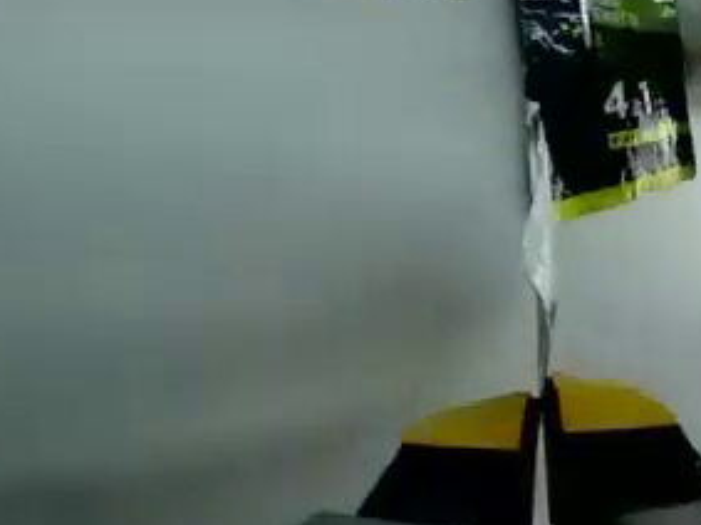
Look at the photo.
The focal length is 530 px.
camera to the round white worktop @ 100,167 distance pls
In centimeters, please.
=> 12.6 centimeters
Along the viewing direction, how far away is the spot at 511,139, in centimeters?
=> 17.7 centimeters
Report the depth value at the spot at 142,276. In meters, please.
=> 0.134 meters
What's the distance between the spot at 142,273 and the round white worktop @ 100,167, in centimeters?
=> 2.9 centimeters
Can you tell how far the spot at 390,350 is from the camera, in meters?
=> 0.166 meters
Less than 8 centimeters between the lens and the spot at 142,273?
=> no
